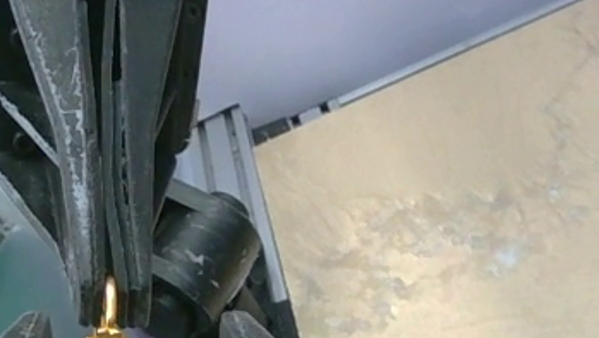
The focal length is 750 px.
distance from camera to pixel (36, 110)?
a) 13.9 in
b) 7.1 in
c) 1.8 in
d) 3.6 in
b) 7.1 in
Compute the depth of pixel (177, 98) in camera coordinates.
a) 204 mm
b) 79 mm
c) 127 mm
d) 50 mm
a) 204 mm
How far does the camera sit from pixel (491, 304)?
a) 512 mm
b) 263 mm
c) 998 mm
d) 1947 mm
a) 512 mm
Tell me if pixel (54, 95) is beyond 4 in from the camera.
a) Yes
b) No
a) Yes
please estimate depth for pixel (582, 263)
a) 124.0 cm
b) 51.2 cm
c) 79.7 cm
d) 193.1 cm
b) 51.2 cm
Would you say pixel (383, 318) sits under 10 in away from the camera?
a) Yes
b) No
b) No
